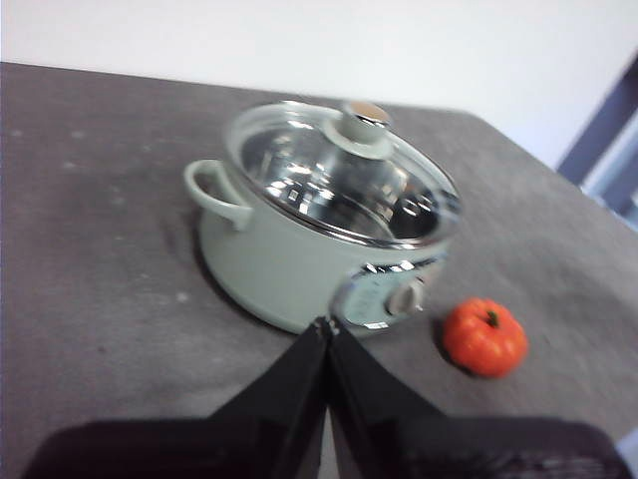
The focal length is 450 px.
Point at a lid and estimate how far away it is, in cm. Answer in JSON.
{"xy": [331, 167], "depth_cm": 45.9}
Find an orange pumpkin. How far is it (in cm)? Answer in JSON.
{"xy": [483, 338], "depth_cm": 44.4}
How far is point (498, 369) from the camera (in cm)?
45.0
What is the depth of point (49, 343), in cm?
35.2
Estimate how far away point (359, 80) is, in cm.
100.8
